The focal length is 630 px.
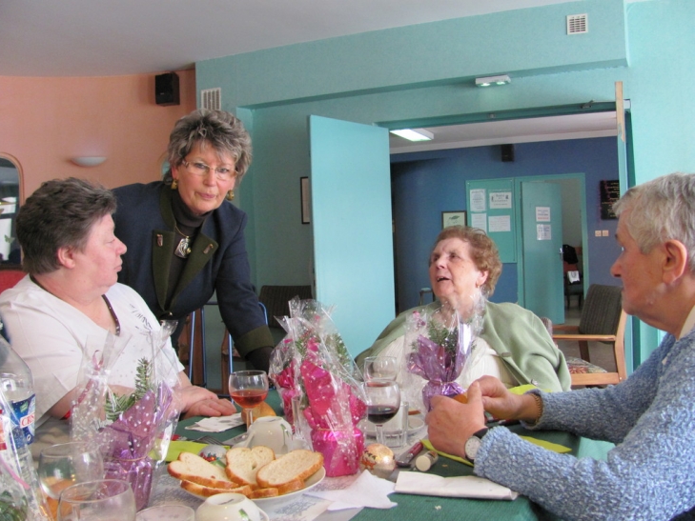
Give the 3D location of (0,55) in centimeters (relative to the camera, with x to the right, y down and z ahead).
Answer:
(-310, -183, 565)

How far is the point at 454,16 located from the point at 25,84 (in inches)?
169

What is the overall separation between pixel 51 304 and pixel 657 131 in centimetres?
441

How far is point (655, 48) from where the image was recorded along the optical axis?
467 centimetres

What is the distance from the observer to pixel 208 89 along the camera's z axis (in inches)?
228

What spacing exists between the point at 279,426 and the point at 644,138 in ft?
14.0

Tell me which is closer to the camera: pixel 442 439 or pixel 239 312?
pixel 442 439

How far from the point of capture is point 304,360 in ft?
4.50

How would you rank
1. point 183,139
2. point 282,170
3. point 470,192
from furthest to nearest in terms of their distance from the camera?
point 470,192
point 282,170
point 183,139

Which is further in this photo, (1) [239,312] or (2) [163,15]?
(2) [163,15]

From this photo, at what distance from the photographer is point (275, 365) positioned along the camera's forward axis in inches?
64.5

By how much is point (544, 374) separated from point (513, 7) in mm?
3359

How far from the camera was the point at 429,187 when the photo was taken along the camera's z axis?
414 inches

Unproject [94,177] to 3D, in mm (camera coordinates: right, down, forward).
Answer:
(-2538, -833, 6350)

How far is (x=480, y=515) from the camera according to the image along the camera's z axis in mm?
1042

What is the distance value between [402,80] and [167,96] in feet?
7.76

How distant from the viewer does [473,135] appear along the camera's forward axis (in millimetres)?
9728

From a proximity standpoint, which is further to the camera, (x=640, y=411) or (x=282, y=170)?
(x=282, y=170)

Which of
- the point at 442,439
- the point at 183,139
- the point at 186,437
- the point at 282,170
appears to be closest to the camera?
the point at 442,439

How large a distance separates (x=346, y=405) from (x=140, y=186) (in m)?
1.48

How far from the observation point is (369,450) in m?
1.27

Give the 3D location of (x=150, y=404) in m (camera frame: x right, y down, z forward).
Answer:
(-0.33, 0.24, 1.07)

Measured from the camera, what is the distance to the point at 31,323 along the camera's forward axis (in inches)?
62.6
